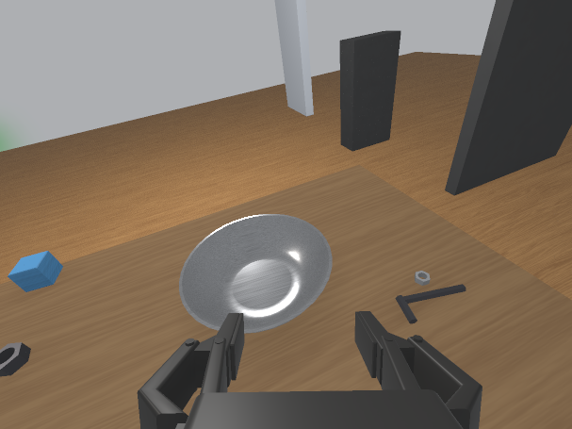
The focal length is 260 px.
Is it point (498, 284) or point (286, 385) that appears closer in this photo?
point (286, 385)

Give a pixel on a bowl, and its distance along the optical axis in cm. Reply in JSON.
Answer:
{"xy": [255, 272], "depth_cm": 30.5}

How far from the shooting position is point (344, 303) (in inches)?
10.34

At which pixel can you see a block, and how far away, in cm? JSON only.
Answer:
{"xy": [36, 272], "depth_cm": 32.3}

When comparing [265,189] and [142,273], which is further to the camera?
[265,189]

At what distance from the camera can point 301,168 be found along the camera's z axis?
198.5 cm

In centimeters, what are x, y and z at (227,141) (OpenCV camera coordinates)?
(-59.4, -73.6, 265.5)

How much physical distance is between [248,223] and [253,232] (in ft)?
0.043

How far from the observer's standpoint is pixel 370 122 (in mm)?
2004

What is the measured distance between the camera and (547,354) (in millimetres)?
204

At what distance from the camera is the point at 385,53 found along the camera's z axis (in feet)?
5.784

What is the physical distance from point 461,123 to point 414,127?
1.194ft

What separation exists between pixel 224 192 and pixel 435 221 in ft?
5.395

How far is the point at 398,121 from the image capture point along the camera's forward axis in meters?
2.462

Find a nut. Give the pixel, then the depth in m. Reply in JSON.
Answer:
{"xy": [423, 275], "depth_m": 0.272}

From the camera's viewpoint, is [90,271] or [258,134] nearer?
[90,271]

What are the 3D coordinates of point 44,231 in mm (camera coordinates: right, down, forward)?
(-1650, 116, 1769)

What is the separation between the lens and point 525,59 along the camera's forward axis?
113.6cm

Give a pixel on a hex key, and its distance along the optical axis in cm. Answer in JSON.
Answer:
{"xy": [425, 296], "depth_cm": 25.0}

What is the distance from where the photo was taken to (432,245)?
30.7 cm

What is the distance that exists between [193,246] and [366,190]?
27.2 centimetres
